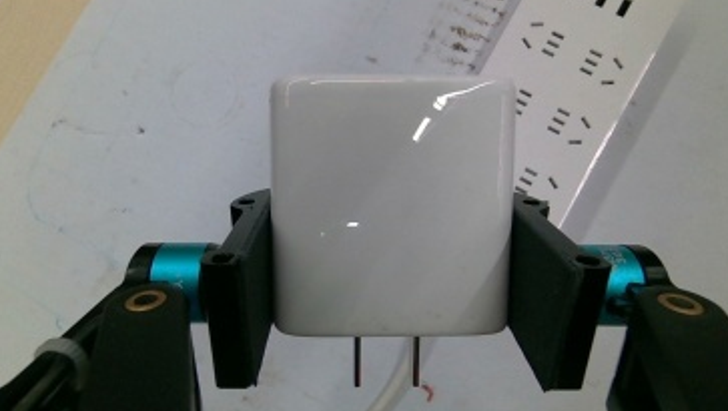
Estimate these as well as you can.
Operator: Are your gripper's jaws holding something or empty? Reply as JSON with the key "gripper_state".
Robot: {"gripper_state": "holding something"}
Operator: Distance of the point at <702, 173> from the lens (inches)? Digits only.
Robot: 11.4
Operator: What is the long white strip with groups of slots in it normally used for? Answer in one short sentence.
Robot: It is normally used to plug in several electrical devices at once.
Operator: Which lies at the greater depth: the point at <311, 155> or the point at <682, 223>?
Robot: point at <682, 223>
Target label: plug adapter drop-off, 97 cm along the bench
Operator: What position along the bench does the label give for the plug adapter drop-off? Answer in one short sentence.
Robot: The label gives 97 cm along the bench.
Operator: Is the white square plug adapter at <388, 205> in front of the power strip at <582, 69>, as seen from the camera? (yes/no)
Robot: yes
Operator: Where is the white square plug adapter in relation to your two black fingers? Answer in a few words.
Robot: Between the two black fingers.
